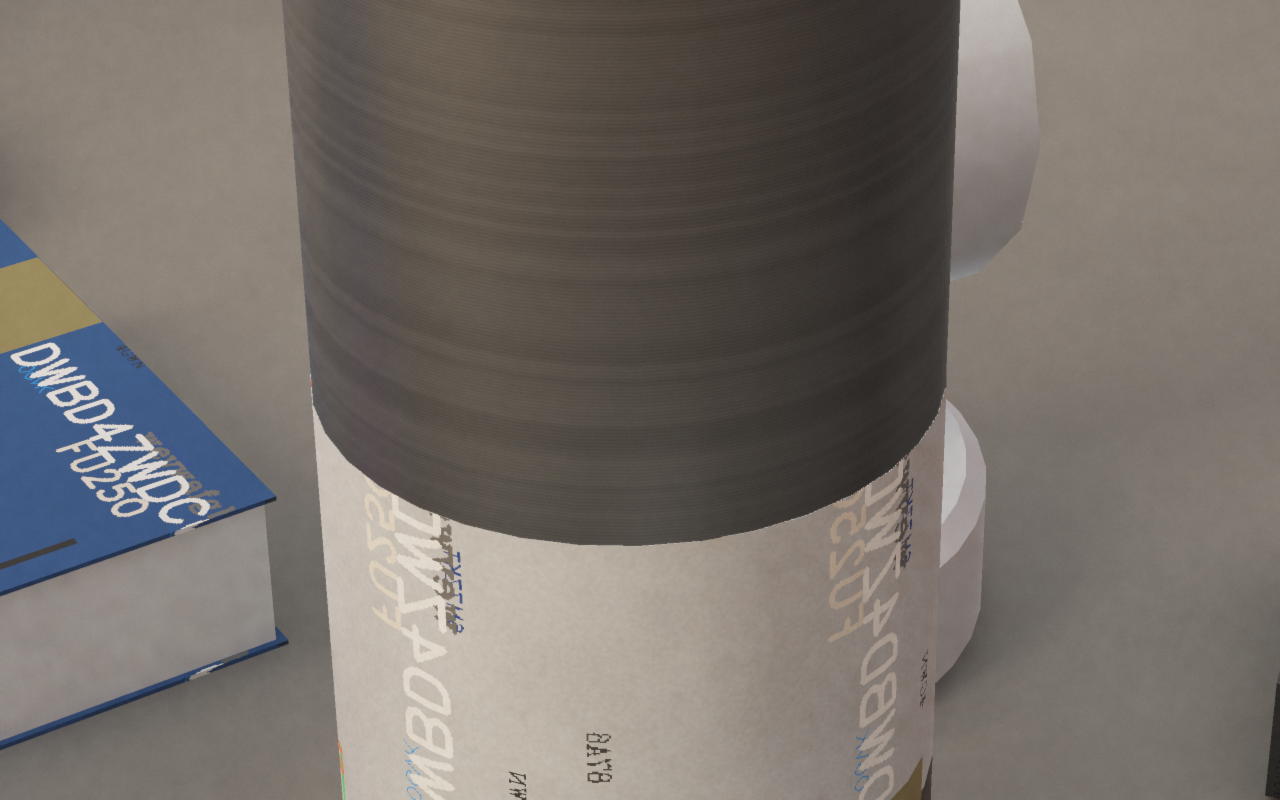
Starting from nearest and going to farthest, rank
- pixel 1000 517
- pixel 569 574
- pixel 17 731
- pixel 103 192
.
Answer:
pixel 569 574 → pixel 17 731 → pixel 1000 517 → pixel 103 192

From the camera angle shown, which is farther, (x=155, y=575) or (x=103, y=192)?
(x=103, y=192)

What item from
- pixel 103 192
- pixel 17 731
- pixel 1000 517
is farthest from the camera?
pixel 103 192

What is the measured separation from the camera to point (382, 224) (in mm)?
432

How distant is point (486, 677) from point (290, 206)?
0.395 m

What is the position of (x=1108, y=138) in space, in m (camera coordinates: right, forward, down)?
(0.117, 0.864, -0.065)

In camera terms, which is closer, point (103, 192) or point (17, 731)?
point (17, 731)

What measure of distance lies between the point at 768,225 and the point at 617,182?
0.020 meters

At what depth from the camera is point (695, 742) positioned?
0.461 metres

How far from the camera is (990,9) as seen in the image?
619mm

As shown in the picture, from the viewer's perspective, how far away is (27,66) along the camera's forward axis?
35.68 inches

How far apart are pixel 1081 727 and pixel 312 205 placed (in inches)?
10.43

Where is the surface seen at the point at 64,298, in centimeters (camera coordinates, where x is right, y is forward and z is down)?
(-12.2, 73.5, -2.2)

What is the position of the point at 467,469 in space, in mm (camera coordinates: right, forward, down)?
(-22, 443, 9)

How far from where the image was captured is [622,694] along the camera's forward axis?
456 millimetres

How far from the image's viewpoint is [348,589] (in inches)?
18.71

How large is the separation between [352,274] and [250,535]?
238 millimetres

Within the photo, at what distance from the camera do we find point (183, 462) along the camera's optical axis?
2.231 feet

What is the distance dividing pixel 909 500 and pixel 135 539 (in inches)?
9.21

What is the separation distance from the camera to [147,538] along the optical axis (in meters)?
0.658

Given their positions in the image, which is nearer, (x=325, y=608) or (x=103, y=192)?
(x=325, y=608)

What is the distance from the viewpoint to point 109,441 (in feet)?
2.254
